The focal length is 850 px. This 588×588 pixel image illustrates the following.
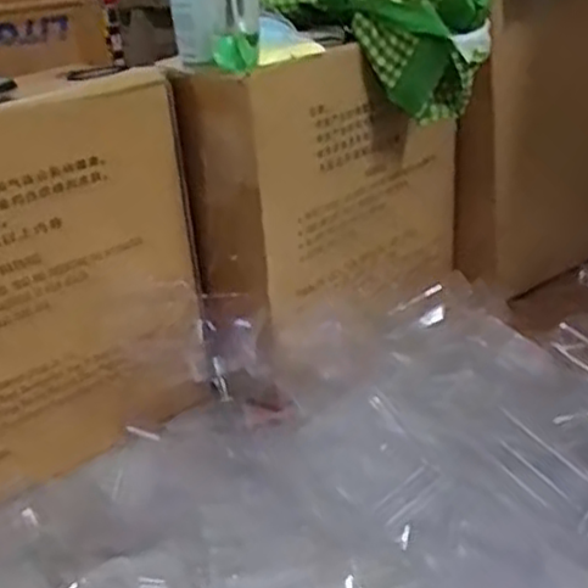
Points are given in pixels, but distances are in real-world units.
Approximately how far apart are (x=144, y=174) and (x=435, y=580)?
0.34 meters

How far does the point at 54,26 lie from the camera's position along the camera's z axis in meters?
0.76

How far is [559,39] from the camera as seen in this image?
838 mm

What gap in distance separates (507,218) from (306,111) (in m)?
0.29

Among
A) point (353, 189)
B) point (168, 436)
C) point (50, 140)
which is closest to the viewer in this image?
point (50, 140)

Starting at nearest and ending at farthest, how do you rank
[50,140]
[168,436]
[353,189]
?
[50,140], [168,436], [353,189]

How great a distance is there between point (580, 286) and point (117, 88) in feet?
1.69

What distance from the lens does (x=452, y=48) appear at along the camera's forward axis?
657 mm

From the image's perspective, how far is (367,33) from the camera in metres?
0.67

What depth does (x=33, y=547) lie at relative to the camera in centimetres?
54.9

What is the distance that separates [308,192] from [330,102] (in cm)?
7.2

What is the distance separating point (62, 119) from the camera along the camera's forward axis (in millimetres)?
562

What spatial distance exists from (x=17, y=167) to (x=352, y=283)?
30.5cm

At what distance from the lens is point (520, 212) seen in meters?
0.86

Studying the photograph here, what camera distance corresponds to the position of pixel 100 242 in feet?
2.00

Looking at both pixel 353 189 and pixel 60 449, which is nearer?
pixel 60 449

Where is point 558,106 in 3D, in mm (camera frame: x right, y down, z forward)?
(269, -191, 867)

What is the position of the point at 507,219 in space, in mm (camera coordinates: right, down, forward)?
(209, -73, 839)

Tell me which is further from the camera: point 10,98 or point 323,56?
point 323,56

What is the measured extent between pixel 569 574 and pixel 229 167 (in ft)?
1.12

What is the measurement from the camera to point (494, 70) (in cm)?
78.7

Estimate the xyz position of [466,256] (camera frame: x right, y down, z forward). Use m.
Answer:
(0.171, -0.038, 0.846)

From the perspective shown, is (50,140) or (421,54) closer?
(50,140)
